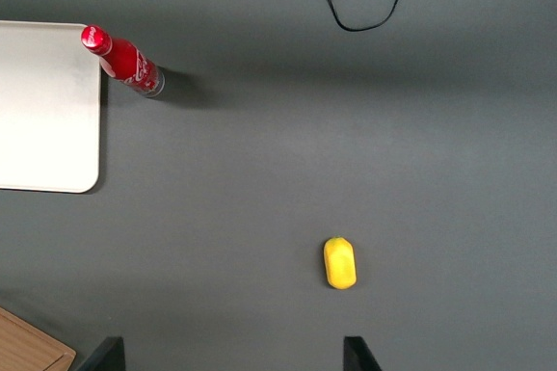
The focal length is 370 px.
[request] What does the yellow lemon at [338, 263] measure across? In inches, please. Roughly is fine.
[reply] Approx. 2 in.
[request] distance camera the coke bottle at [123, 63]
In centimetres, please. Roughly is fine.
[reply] Approx. 47 cm.
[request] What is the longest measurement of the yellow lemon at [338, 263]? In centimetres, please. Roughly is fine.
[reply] Approx. 8 cm.
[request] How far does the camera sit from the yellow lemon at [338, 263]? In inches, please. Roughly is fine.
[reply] Approx. 22 in.
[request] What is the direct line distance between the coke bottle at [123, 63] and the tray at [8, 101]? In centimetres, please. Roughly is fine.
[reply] Approx. 28 cm.
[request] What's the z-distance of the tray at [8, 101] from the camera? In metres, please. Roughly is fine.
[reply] Approx. 0.60 m.
